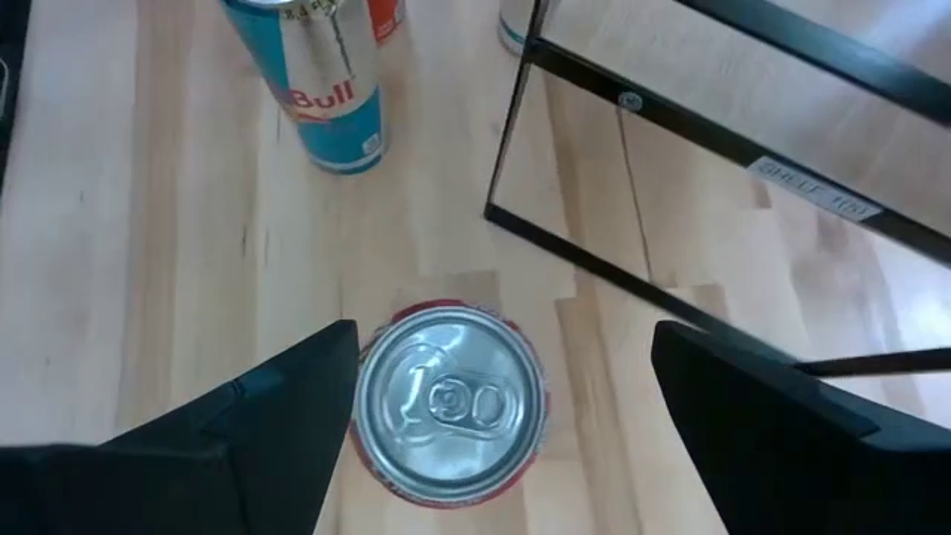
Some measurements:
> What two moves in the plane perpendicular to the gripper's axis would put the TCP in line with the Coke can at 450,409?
Left 1.7 cm, down 3.1 cm.
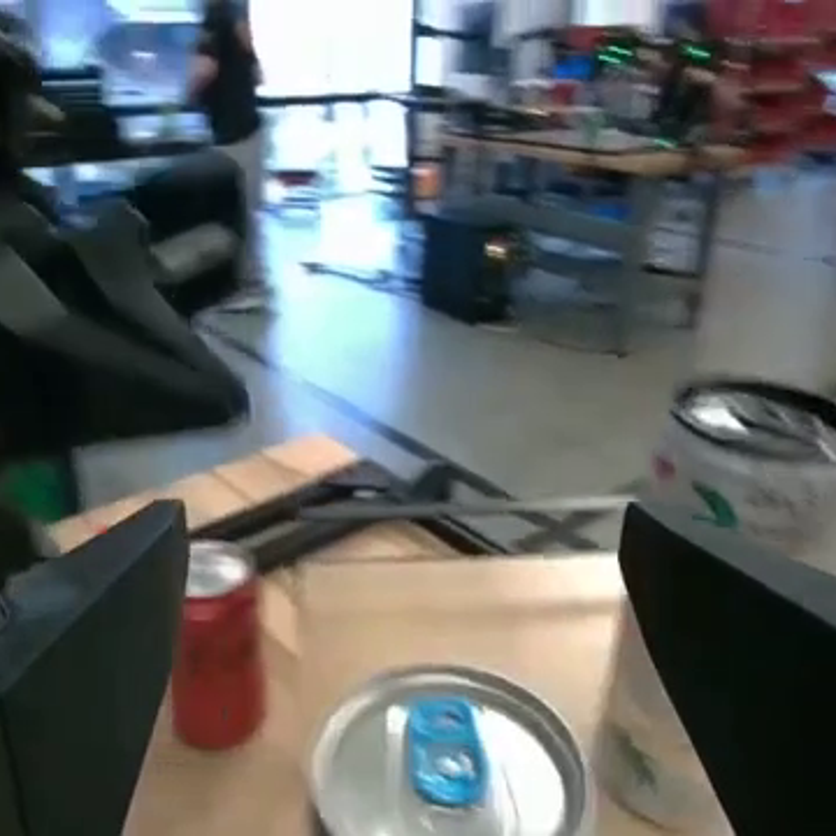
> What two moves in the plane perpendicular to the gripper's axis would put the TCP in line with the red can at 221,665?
Left 8.7 cm, down 23.8 cm.
